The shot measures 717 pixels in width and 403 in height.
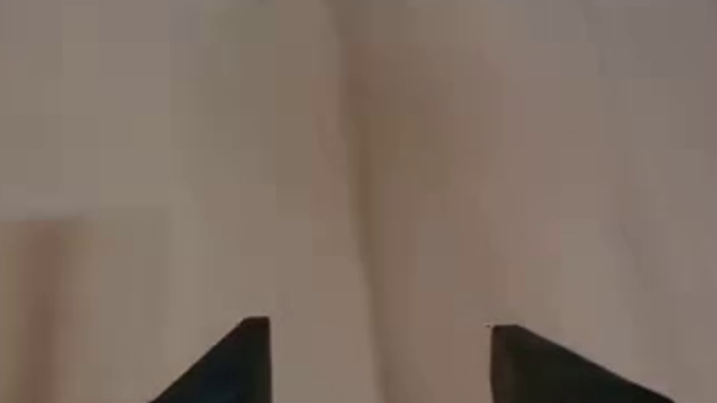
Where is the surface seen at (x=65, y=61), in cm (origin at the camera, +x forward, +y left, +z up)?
(20.0, 8.1, 3.9)

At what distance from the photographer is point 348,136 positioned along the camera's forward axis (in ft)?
0.64

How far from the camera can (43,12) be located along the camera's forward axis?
208mm

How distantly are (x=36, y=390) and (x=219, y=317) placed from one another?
4.3cm

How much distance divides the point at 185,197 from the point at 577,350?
104 millimetres

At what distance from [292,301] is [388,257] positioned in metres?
0.03

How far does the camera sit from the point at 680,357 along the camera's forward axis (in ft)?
0.57

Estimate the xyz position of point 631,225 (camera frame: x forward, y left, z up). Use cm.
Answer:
(19.0, -7.2, -0.7)

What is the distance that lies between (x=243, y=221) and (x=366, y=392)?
5.3cm

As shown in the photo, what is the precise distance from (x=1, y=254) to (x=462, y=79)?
13.0cm

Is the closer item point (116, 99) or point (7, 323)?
point (7, 323)

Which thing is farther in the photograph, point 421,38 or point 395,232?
point 421,38

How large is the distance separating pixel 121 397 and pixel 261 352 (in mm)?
83

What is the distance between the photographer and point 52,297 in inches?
6.63

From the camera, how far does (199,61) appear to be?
0.20m

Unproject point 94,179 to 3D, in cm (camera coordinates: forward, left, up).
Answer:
(18.4, 6.7, 0.6)

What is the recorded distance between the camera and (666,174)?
0.651 feet

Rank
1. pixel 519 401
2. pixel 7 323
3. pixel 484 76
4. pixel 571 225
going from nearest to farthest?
pixel 519 401 → pixel 7 323 → pixel 571 225 → pixel 484 76

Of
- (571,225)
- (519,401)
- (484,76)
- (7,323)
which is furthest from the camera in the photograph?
(484,76)

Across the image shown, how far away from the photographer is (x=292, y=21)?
214 mm

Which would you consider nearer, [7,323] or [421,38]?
[7,323]

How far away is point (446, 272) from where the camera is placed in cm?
17.9

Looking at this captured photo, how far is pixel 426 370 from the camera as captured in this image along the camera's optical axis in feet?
0.55
